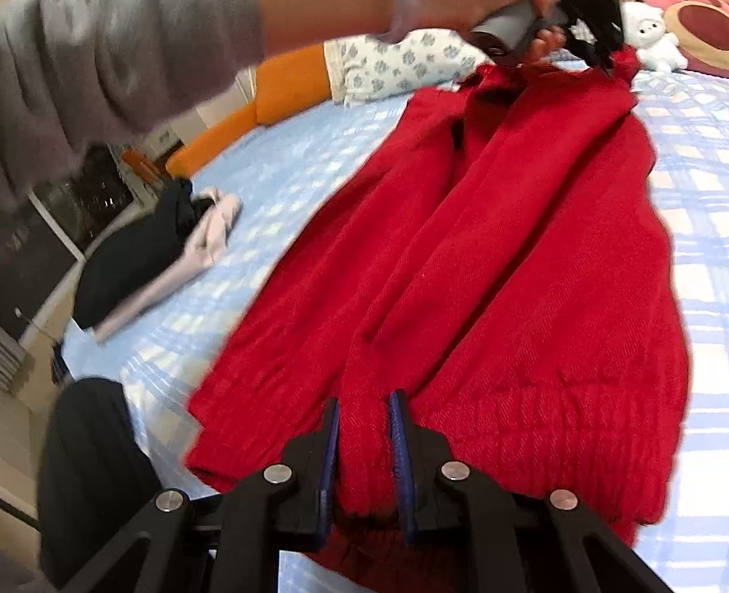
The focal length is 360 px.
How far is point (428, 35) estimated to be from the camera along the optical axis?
69.1 cm

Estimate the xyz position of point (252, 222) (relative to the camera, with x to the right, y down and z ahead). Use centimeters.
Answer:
(-18.3, -12.2, 55.0)

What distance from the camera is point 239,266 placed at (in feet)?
1.453

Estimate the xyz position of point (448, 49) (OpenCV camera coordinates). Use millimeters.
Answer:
(201, -607, 695)

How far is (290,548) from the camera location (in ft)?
0.202

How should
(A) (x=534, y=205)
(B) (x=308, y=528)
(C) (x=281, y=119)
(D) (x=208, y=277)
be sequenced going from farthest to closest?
(C) (x=281, y=119)
(D) (x=208, y=277)
(A) (x=534, y=205)
(B) (x=308, y=528)

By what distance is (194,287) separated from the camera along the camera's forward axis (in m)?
0.472

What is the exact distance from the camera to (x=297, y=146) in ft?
2.686

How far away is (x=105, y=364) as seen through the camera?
44.6 centimetres

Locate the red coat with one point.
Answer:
[512, 254]

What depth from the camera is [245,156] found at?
3.342ft

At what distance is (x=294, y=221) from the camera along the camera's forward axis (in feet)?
1.533

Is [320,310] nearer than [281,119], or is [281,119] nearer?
[320,310]

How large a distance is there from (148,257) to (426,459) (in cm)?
53.8

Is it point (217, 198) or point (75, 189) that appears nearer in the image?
point (217, 198)

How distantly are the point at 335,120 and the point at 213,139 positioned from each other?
58.1 cm

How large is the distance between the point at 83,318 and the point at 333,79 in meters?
0.999

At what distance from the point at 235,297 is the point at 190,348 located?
7.7cm

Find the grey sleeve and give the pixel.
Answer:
[51, 82]
